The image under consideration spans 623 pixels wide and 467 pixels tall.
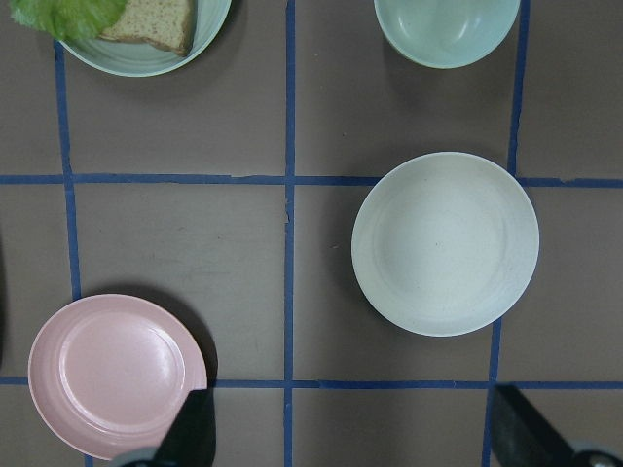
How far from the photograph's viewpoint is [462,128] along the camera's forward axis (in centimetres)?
48.8

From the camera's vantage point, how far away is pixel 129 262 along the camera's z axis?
1.675 feet

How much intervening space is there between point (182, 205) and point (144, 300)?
11.4 centimetres

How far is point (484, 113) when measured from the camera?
485 mm

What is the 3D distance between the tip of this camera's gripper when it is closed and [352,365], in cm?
38.6

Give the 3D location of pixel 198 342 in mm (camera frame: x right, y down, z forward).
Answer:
(-138, 129, 527)

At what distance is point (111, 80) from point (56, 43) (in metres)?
0.066

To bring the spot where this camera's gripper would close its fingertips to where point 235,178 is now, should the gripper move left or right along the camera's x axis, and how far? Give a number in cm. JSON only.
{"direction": "left", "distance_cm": 10.1}

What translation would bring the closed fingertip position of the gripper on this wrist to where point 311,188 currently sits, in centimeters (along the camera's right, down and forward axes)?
(-1.6, -10.8, 33.7)

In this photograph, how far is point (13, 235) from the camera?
0.504 m

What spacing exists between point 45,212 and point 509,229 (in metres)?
0.513

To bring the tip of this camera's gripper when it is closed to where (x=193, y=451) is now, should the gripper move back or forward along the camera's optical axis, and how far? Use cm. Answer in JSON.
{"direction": "back", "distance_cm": 3.8}

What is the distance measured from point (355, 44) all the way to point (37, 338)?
1.569ft

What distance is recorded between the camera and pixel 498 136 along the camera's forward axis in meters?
0.489

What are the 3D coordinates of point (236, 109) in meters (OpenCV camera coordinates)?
(-0.085, -0.132, 0.483)

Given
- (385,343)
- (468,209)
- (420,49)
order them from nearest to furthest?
1. (420,49)
2. (468,209)
3. (385,343)

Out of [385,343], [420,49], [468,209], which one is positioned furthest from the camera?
[385,343]

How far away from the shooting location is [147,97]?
480 millimetres

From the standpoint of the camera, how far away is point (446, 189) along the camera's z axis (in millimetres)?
490

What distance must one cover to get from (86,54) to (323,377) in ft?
1.421

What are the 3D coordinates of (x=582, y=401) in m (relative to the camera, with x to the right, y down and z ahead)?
(0.322, 0.204, 0.541)

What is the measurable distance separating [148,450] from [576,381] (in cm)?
52.0

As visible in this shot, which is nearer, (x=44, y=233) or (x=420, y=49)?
(x=420, y=49)

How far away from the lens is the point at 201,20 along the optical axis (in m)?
0.458

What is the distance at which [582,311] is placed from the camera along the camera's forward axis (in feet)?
1.717

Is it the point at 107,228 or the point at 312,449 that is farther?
the point at 312,449
